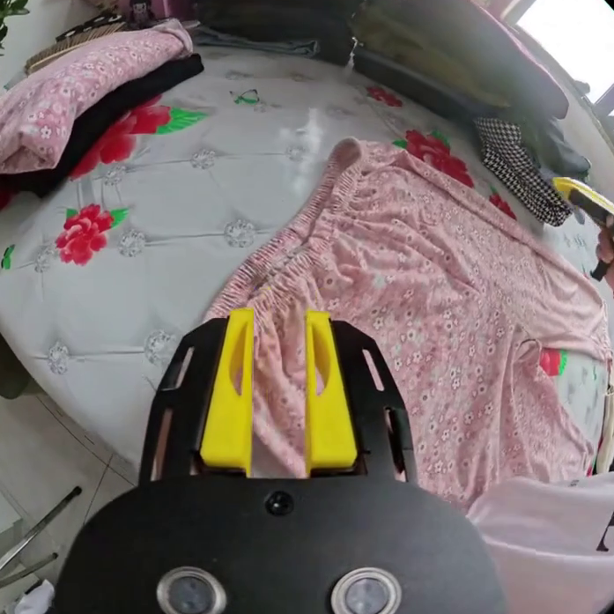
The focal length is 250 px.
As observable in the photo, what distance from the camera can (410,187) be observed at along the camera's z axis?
29.8 cm

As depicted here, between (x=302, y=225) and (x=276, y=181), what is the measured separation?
0.210 ft

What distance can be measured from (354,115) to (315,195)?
0.651ft

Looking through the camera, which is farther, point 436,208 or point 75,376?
point 436,208

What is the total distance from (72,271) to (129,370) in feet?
0.40

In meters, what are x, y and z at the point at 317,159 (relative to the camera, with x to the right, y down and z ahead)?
(0.016, -0.181, 0.274)

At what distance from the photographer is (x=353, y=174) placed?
0.27 m

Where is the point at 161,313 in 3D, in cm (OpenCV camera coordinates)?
(-12.5, 0.5, 19.1)

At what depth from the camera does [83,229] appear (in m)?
0.19

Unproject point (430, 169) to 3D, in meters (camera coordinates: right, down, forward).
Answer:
(0.184, -0.200, 0.310)

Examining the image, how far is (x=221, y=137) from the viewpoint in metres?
0.25

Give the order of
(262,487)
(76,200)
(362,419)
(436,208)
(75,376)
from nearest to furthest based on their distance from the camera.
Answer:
(262,487) < (362,419) < (75,376) < (76,200) < (436,208)

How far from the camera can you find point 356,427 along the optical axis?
0.07 metres

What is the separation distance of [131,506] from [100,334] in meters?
0.20

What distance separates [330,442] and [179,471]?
43 mm

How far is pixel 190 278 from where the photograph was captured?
20.5cm

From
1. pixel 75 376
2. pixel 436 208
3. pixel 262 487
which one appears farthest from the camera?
pixel 436 208

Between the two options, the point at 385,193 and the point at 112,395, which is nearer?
the point at 112,395

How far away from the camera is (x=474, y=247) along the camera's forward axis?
0.30 meters

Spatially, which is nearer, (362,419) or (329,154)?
(362,419)

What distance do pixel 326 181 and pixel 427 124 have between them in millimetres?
307

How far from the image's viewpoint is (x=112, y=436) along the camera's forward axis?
0.15 m

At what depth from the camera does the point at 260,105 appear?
28.2 centimetres
